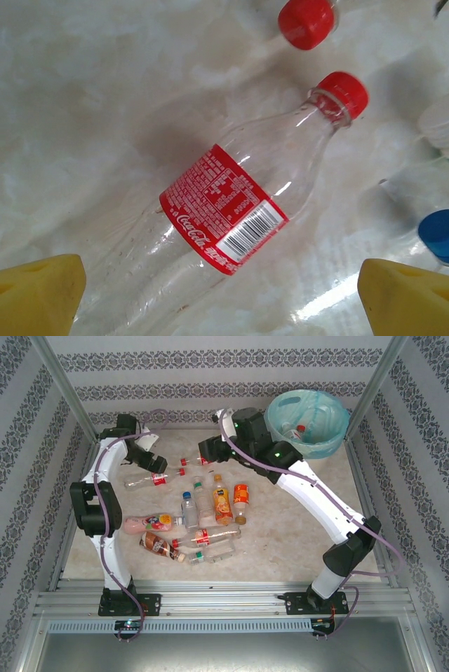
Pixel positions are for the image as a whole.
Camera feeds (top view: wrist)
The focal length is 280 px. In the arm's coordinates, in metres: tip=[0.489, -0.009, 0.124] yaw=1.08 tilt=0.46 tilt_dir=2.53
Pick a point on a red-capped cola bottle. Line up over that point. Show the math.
Red-capped cola bottle: pixel (231, 217)
Where the gripper would land: (216, 239)
Offset right in the image ≈ 0.007 m
Offset up in the image ≈ 0.010 m
Image right, in the arm's axes = (cos(yaw), sin(yaw)) = (cos(1.08), sin(1.08)) = (0.471, 0.882)
Image up, in the arm's axes = (-sin(yaw), cos(yaw)) = (-0.882, 0.471)
Move = offset right * image right + offset up * image up = 0.007 * (0.471, 0.882) + 0.010 * (-0.882, 0.471) = (-0.006, 0.011) m
New position = tip + move = (0.489, -0.009) + (-0.006, 0.011) = (0.483, 0.002) m
Length of the move = sqrt((-0.006)^2 + 0.011^2) = 0.013 m
Lined up to begin with (within 0.02 m)? 0.013 < 0.02, so yes
